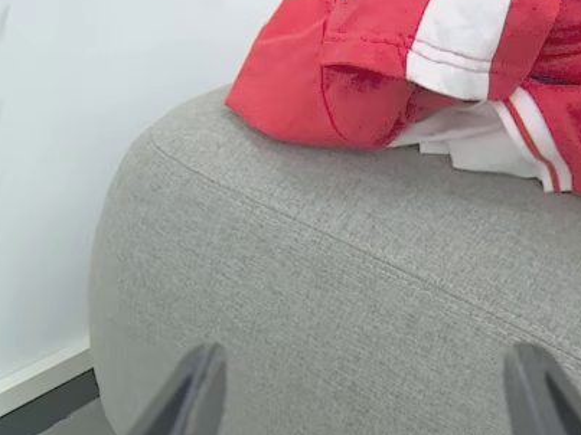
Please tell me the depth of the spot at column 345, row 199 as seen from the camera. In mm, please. Roughly 364 millimeters.
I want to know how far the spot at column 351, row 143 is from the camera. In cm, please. The spot at column 351, row 143 sits about 37.8 centimeters away.
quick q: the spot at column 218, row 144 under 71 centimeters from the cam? Yes
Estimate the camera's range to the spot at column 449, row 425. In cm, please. Depth: 30.6 centimeters.
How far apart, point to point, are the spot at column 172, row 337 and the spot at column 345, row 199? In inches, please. Estimated: 5.1 inches.
